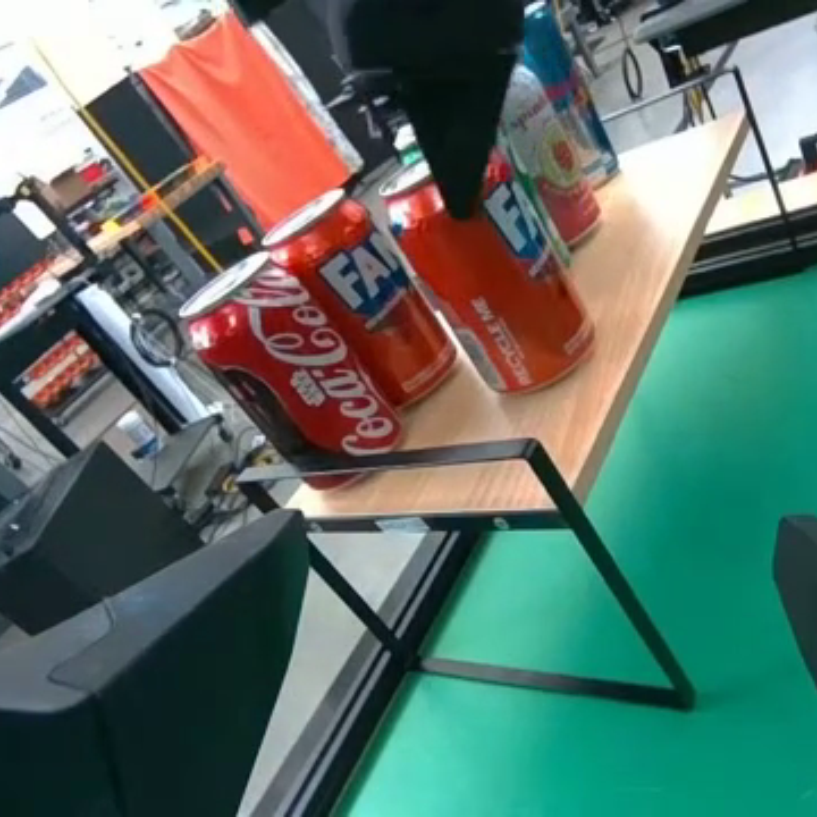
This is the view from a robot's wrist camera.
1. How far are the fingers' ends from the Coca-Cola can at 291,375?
The gap between the jaw tips and the Coca-Cola can at 291,375 is about 271 millimetres.
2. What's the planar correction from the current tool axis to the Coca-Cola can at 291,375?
In the tool frame, pointing the fingers straight at the Coca-Cola can at 291,375 calls for a shift of 101 millimetres to the left and 49 millimetres down.
